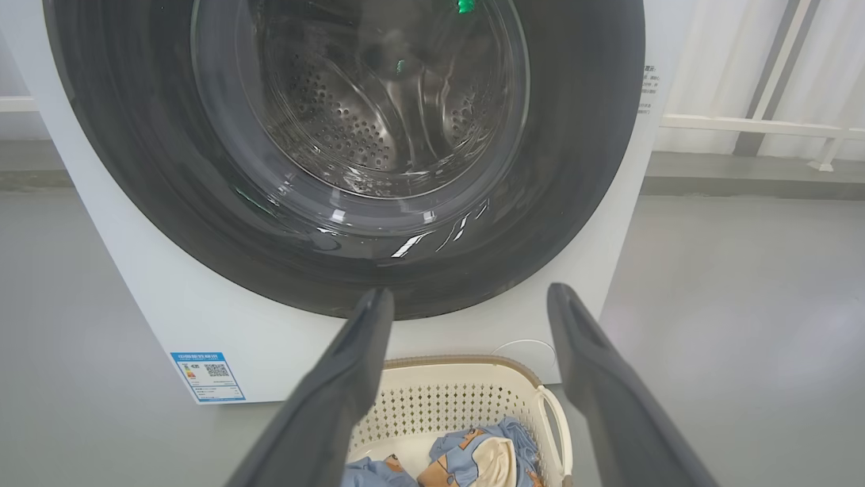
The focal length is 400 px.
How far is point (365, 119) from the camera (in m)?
0.411
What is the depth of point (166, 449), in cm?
51.1
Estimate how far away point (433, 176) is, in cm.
43.6
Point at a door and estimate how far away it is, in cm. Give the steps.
Position in the image: (592, 148)
Edge pixels: (86, 135), (629, 135)
Size in pixels = 629 − 86 = 543 px
Actual size ≈ 45.1 cm
Distance from the camera = focal length × actual size ÷ size in pixels = 400 × 45.1 ÷ 543 = 33.2 cm
